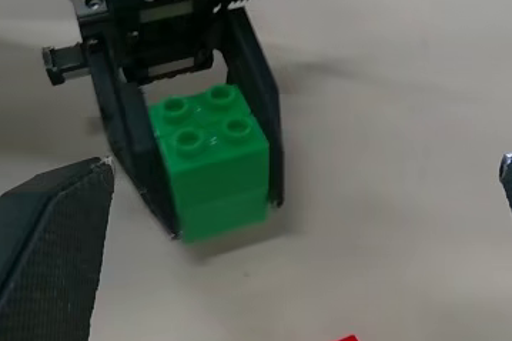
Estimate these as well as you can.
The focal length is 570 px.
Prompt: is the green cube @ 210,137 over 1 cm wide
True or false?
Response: True

